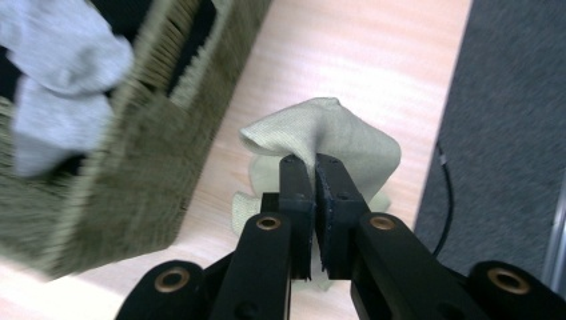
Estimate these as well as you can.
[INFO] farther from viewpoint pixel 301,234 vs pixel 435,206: pixel 435,206
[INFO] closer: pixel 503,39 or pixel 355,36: pixel 355,36
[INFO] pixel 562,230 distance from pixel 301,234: 104.6 cm
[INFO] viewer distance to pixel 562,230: 78.3 cm
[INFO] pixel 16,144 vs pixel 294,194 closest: pixel 294,194
